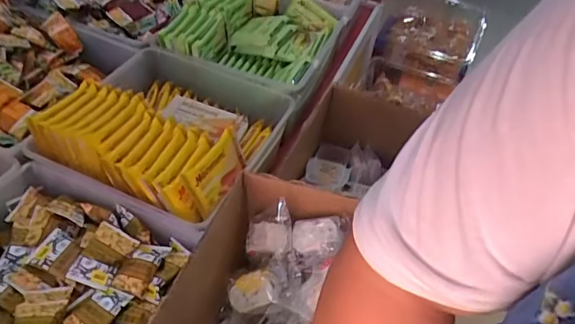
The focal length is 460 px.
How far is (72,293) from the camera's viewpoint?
533 mm

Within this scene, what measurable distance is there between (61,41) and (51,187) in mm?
329

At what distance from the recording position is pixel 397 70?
1344 mm

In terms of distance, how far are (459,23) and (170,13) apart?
4.206 feet

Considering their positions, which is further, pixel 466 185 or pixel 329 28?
pixel 329 28

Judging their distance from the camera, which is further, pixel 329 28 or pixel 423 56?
pixel 423 56

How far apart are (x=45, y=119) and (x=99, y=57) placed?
0.264 metres

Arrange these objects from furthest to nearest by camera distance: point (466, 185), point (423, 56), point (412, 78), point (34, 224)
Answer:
1. point (423, 56)
2. point (412, 78)
3. point (34, 224)
4. point (466, 185)

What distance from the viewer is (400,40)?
1548 millimetres

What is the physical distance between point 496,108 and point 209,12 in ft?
2.438

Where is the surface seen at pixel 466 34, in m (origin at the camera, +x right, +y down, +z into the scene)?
(0.690, -0.493, 1.758)

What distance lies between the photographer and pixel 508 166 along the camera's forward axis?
0.195 meters

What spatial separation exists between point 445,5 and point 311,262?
5.659 ft

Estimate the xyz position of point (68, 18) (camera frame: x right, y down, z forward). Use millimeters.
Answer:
(-403, -264, 839)

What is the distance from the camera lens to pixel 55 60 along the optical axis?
2.675 ft

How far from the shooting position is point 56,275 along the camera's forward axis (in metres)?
0.539

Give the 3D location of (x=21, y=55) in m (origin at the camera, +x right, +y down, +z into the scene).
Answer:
(-0.470, -0.188, 0.803)

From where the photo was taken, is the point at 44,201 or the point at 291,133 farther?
the point at 291,133

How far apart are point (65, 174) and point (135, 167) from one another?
0.359ft

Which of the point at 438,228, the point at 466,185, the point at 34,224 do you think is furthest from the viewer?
the point at 34,224

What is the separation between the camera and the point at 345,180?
0.917m

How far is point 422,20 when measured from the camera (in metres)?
1.740

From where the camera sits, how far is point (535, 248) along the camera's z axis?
0.202m
